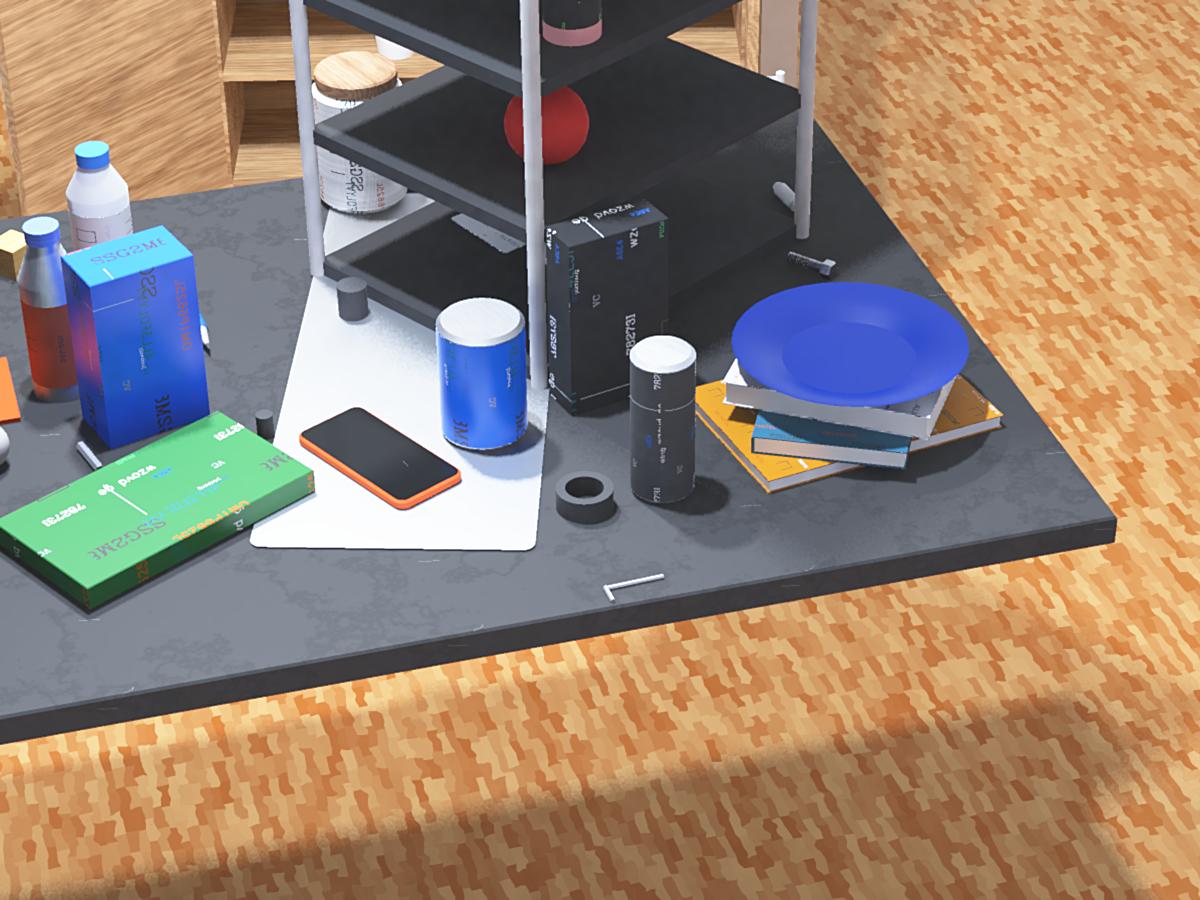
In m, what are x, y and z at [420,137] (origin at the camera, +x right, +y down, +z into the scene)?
(-0.161, -0.280, 2.468)

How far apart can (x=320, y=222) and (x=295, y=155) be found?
1646mm

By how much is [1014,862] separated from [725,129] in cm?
105.2

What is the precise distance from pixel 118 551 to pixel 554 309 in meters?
0.427

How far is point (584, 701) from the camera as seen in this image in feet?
11.028

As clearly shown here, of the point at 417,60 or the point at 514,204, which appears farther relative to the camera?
the point at 417,60

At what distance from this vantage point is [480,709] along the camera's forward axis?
3351mm

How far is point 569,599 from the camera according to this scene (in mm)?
2152

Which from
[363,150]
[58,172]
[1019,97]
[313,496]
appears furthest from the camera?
[1019,97]

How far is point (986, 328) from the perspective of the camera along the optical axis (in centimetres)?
407.1

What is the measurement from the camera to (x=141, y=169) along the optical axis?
3924 mm

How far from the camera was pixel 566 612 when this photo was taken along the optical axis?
2.139 metres

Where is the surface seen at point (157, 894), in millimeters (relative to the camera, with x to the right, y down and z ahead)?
(-495, 498, 3087)

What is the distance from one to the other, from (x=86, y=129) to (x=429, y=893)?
1294 millimetres

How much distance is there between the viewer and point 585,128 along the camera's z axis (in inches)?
94.57

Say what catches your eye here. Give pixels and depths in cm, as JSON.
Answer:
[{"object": "box", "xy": [136, 336], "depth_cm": 229.1}, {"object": "can", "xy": [662, 419], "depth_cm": 220.7}]

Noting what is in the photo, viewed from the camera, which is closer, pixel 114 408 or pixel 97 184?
pixel 114 408

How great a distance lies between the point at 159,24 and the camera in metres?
3.853
